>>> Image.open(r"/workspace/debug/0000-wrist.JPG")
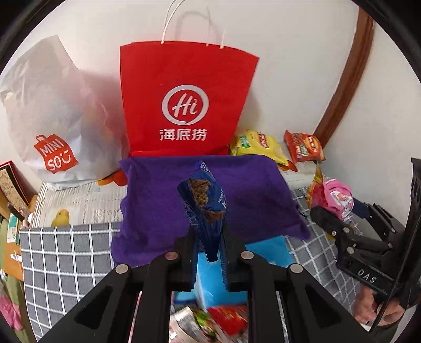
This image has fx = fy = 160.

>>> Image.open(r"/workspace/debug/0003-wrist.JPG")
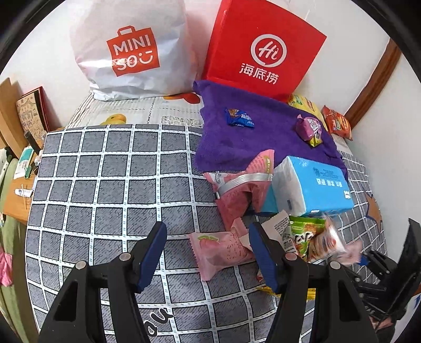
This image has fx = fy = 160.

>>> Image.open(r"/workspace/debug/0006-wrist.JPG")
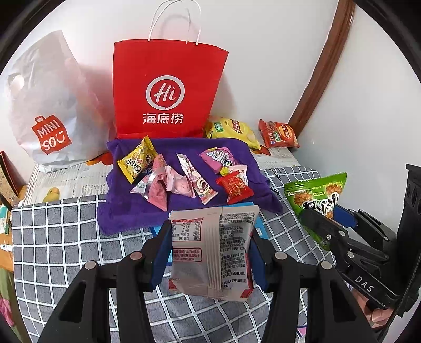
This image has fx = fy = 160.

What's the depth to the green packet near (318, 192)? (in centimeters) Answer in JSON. {"answer_cm": 13.1}
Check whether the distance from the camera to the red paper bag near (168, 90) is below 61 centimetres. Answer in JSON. {"answer": true}
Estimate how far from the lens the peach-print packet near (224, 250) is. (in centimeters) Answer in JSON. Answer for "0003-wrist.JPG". {"answer_cm": 16.2}
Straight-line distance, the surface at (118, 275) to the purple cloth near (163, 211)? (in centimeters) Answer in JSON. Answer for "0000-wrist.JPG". {"answer_cm": 24.5}
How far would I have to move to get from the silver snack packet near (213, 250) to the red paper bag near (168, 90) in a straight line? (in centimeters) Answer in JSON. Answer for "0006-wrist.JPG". {"answer_cm": 32.6}
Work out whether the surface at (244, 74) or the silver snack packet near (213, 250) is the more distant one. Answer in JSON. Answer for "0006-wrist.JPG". {"answer": "surface at (244, 74)"}
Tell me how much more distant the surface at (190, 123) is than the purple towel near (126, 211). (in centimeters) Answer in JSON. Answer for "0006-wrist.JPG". {"answer_cm": 12.6}
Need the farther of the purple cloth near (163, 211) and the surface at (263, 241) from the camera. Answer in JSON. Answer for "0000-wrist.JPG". {"answer": "purple cloth near (163, 211)"}
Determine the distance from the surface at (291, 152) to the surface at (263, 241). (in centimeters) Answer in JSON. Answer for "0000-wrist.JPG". {"answer_cm": 38.7}
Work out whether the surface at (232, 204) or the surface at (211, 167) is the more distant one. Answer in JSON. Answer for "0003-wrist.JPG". {"answer": "surface at (211, 167)"}
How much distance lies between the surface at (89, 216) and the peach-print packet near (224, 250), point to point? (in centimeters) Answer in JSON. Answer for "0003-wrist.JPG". {"answer_cm": 16.6}
